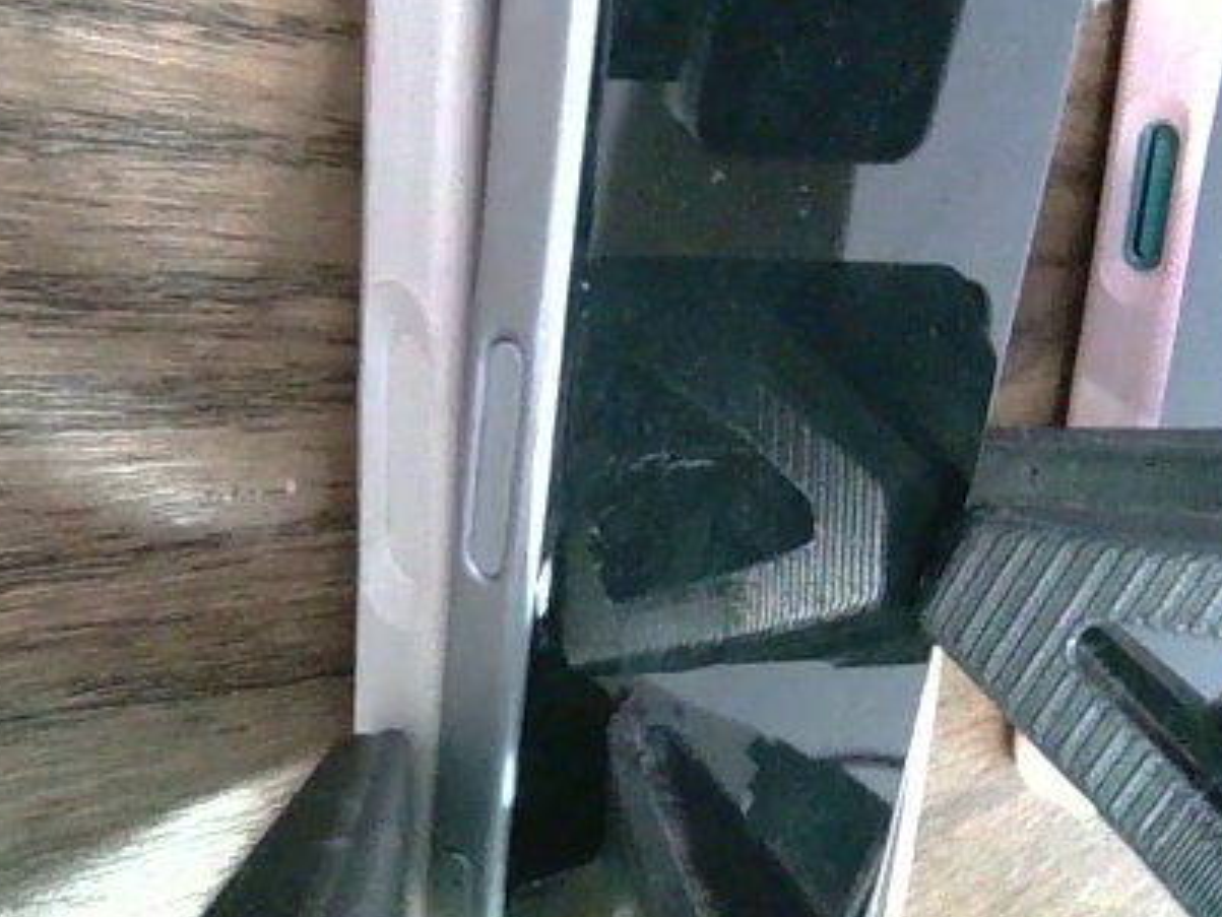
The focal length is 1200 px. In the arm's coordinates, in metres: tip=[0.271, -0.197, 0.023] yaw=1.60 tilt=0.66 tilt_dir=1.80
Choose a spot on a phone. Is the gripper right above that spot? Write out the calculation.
Phone: at (748, 297)
Spot straight below the gripper: (507, 801)
Gap right in the image ≈ 0.020 m
Gap up in the image ≈ 0.039 m
Image right, in the arm's axes = (cos(yaw), sin(yaw)) = (cos(1.60), sin(1.60)) = (-0.029, 1.000)
Image up, in the arm's axes = (-sin(yaw), cos(yaw)) = (-1.000, -0.029)
Move = gap right · image right + gap up · image up = 0.020 · (-0.029, 1.000) + 0.039 · (-1.000, -0.029) = (-0.040, 0.019) m
New position = tip + move = (0.271, -0.197) + (-0.040, 0.019) = (0.231, -0.178) m
Length of the move = √((-0.040)² + 0.019²) = 0.044 m
Lined up (within 0.02 m)? 0.044 ≥ 0.02, so no
